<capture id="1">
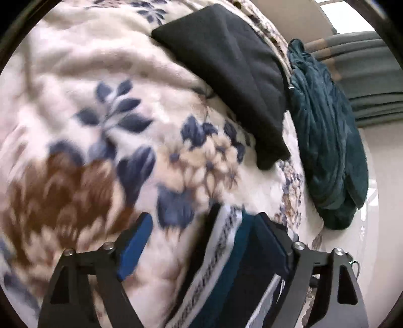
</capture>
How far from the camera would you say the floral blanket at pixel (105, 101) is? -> 9.9 centimetres
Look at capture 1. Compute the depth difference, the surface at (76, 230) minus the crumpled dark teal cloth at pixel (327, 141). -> -26.3 centimetres
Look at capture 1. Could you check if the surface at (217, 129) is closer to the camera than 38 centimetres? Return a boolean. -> true
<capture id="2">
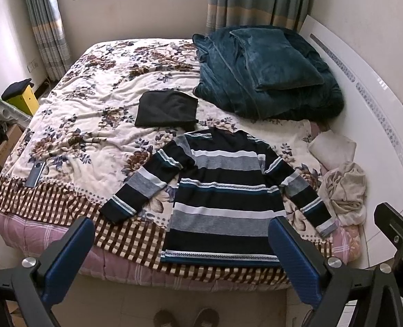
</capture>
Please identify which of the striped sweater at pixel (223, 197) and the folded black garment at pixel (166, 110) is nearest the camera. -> the striped sweater
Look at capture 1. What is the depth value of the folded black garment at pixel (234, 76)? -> 16.3 centimetres
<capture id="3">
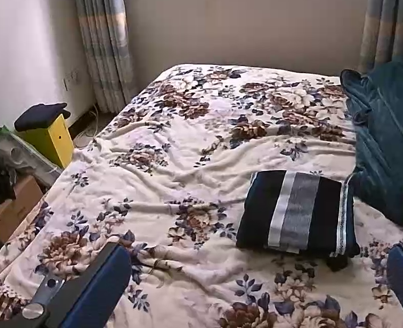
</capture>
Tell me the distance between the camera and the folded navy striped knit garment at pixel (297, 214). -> 71.5 centimetres
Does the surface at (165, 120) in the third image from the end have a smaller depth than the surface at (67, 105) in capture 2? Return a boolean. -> true
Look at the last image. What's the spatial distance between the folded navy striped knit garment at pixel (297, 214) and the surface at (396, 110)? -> 54.7 centimetres
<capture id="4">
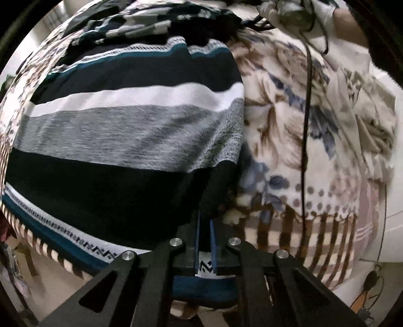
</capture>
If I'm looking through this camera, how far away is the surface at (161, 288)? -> 4.5 centimetres
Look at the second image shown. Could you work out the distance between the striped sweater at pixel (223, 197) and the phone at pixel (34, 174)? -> 81.0 centimetres
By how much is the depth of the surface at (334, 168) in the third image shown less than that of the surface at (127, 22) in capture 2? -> 61.9 centimetres
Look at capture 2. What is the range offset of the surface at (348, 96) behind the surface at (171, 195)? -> 15.6 centimetres
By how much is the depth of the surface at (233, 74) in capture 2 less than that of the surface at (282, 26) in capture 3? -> 50.2 centimetres
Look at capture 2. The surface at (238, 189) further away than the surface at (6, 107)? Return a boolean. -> false
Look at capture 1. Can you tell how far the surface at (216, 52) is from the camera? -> 15.0 centimetres
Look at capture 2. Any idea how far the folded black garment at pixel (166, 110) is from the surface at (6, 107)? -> 137.4 centimetres
